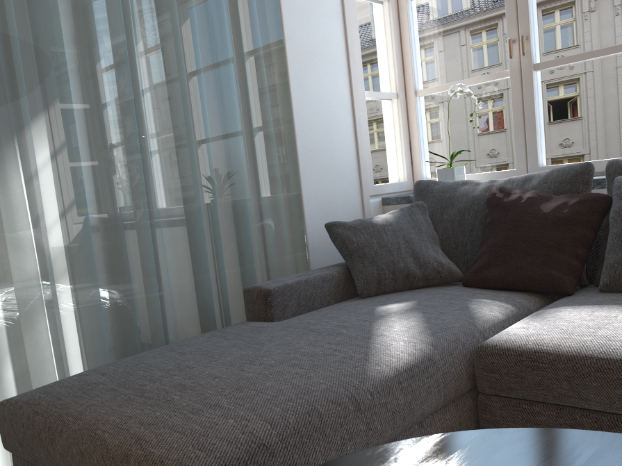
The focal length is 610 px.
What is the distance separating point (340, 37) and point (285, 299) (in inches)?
60.4

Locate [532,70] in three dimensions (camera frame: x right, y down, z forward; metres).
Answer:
(1.09, -0.80, 3.09)

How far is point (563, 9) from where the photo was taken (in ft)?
184

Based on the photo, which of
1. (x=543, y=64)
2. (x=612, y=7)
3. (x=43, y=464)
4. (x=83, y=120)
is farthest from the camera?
(x=612, y=7)

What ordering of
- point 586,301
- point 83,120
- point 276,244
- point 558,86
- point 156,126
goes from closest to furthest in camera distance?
1. point 586,301
2. point 83,120
3. point 156,126
4. point 276,244
5. point 558,86

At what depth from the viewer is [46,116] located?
2076 mm

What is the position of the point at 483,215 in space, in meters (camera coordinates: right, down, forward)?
(0.73, -0.07, 2.60)

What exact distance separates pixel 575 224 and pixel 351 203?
4.06 feet

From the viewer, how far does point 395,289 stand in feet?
8.29

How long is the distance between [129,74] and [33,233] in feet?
2.28

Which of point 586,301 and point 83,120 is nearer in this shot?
point 586,301

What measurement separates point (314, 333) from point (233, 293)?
2.50 ft

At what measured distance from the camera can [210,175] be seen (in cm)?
256

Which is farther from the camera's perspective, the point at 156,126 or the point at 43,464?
the point at 156,126

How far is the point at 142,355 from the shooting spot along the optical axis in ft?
6.36

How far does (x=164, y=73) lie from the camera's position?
7.94 feet

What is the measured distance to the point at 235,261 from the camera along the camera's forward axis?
8.66ft

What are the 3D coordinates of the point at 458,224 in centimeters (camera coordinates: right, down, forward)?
(64, -3, 266)

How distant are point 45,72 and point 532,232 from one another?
5.95ft

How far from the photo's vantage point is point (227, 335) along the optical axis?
208 centimetres

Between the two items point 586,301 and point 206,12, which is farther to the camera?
point 206,12

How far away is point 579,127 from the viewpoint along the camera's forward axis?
56.7m

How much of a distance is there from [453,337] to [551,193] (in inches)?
37.3
